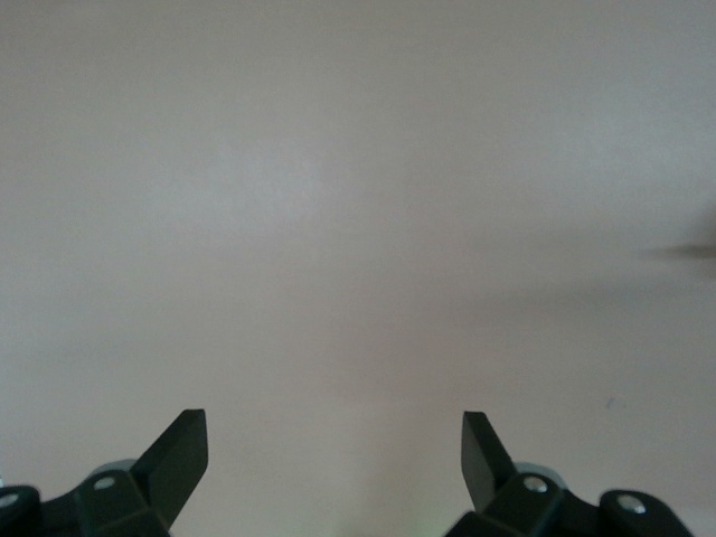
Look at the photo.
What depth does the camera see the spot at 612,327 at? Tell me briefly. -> 24.5 inches or so.
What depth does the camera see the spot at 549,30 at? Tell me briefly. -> 22.3 inches or so.
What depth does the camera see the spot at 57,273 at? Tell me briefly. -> 27.4 inches or so.
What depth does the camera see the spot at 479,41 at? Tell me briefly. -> 22.8 inches or so.
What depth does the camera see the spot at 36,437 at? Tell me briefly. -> 29.6 inches or so.
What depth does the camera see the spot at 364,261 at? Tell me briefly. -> 25.3 inches or so.
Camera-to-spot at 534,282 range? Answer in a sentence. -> Its depth is about 24.5 inches.
